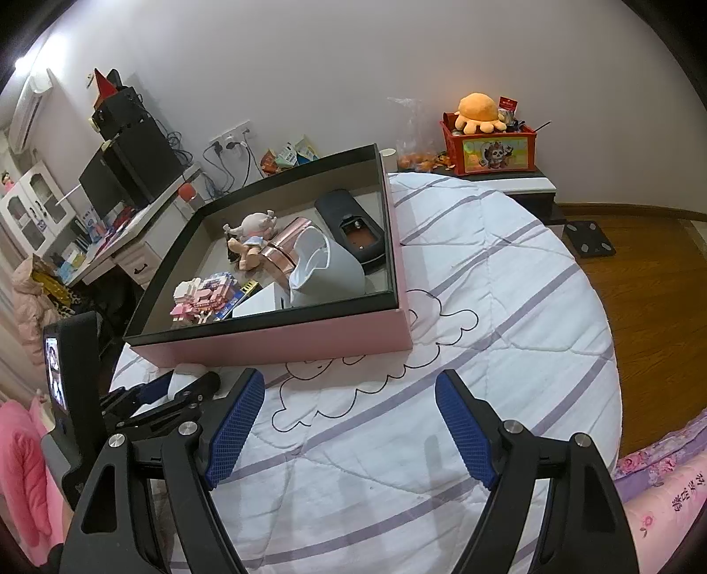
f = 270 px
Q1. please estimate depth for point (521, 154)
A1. 710 mm

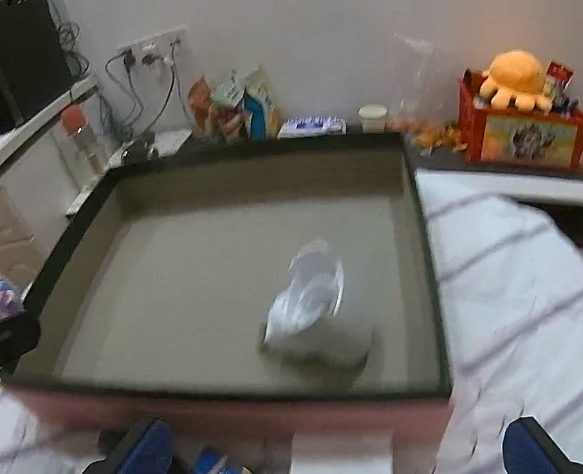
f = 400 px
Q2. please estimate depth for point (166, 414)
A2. 184 mm

